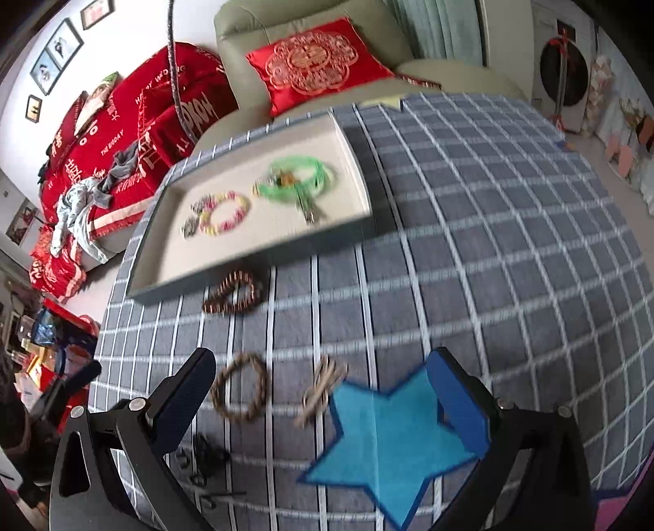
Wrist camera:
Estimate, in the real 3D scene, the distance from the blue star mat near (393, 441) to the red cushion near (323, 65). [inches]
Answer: 35.3 inches
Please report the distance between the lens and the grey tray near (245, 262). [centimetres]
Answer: 20.9 centimetres
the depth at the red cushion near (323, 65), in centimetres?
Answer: 58.1 centimetres
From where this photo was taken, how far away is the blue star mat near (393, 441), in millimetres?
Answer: 134 millimetres
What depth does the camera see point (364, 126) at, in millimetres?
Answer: 304 millimetres
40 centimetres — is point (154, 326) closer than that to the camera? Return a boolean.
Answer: true
